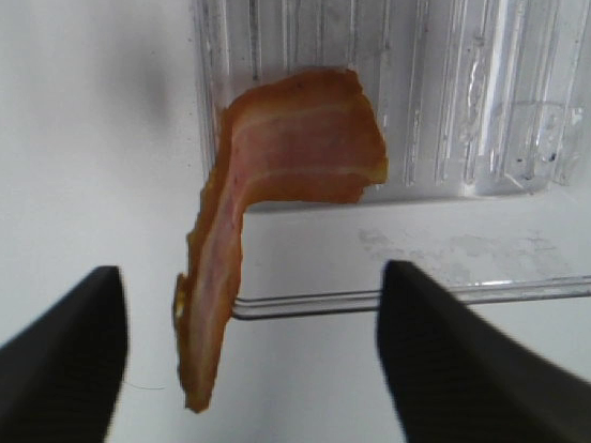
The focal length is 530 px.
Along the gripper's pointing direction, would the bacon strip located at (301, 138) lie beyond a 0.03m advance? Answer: Yep
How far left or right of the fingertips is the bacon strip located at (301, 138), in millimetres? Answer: Right: 19mm
